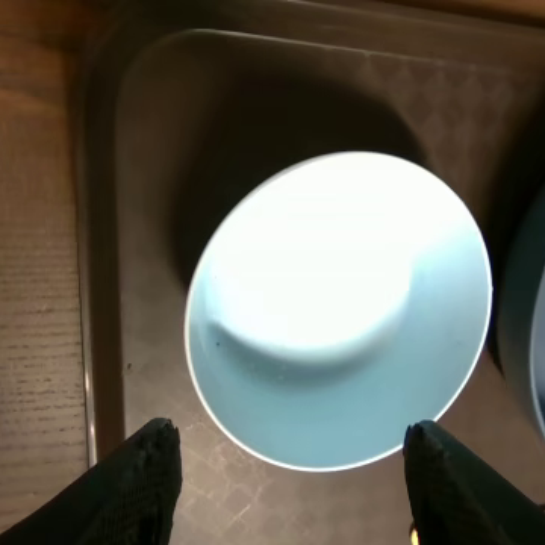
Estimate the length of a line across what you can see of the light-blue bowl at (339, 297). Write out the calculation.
Physical size ≈ 11.8 cm
Edge pixels: (209, 413), (465, 208)
Apparent size = √((465 - 209)² + (413 - 208)²) = 328 px
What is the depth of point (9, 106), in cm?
17.3
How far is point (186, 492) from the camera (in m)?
0.226
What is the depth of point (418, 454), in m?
0.090
